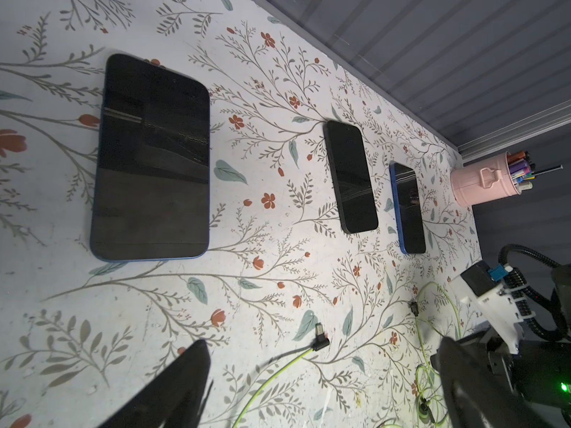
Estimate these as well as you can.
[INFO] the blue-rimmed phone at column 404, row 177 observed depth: 17 inches
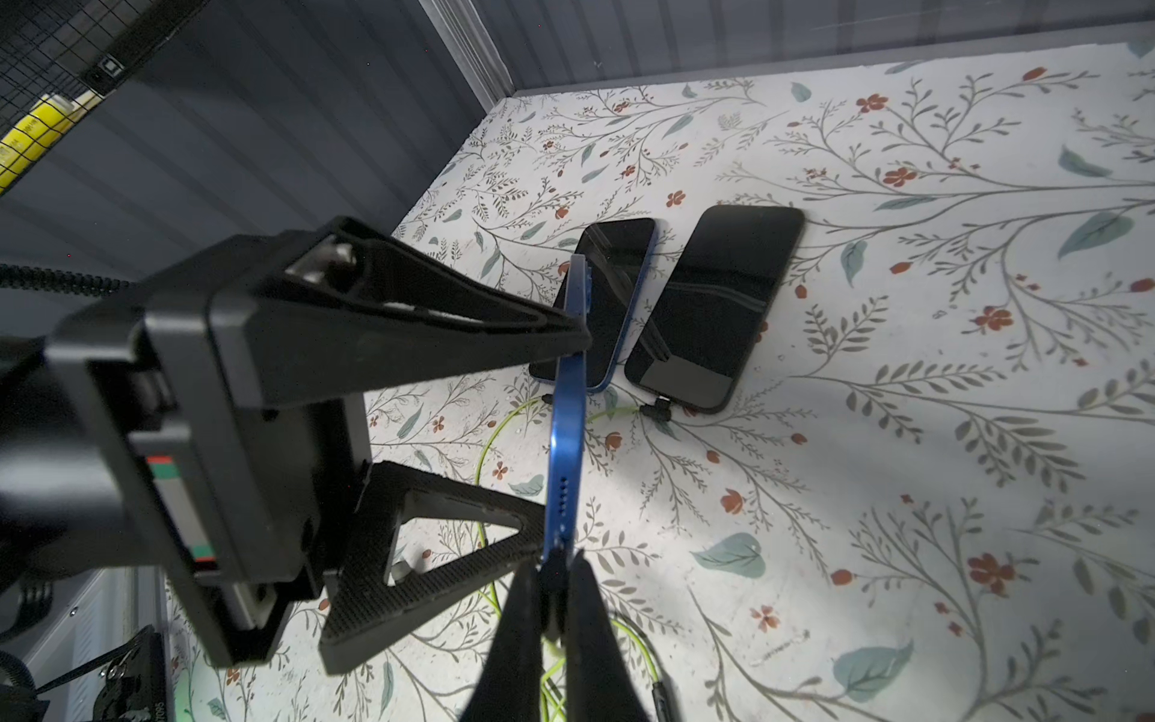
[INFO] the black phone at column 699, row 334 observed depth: 10 inches
